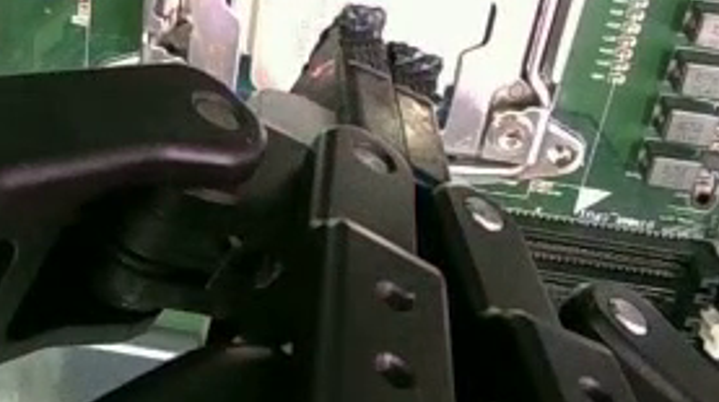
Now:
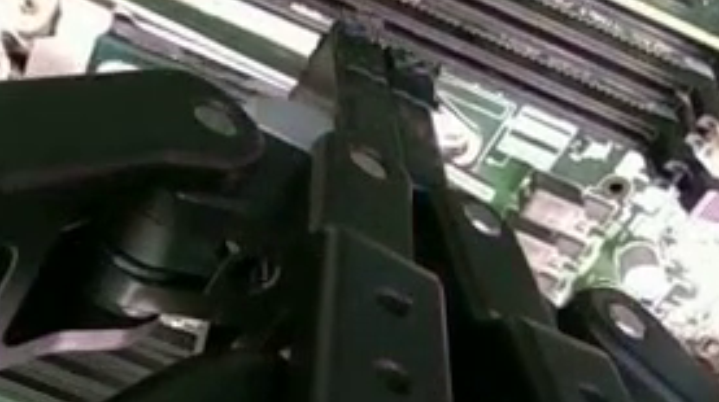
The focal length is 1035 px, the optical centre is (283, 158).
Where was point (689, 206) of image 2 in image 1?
out of view
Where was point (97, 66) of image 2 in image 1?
out of view
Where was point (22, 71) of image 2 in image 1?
out of view
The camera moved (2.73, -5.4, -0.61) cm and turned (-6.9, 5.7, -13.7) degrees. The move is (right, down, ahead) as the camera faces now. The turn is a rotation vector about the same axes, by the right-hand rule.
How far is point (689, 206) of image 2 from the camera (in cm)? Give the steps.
Same point in image 1: out of view, so can't triangulate
Depth ≈ 17.4 cm
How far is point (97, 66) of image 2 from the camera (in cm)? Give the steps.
Same point in image 1: out of view, so can't triangulate
Depth ≈ 18.7 cm
